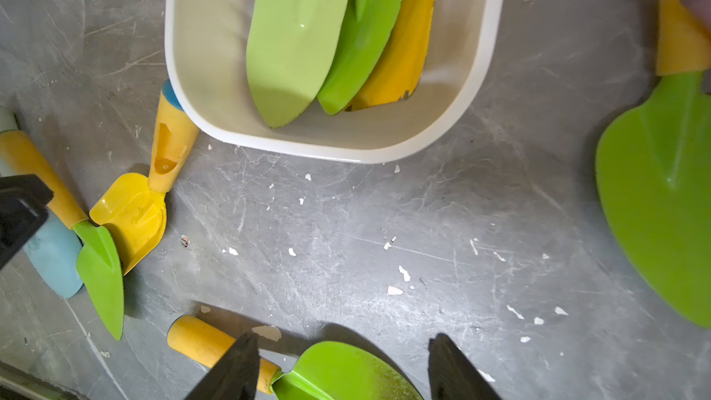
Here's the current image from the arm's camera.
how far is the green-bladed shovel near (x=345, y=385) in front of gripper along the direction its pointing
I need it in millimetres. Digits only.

49

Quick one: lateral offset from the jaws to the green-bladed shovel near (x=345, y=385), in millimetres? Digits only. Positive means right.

+7

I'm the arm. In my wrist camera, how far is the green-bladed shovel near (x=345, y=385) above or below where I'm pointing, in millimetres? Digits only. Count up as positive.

-105

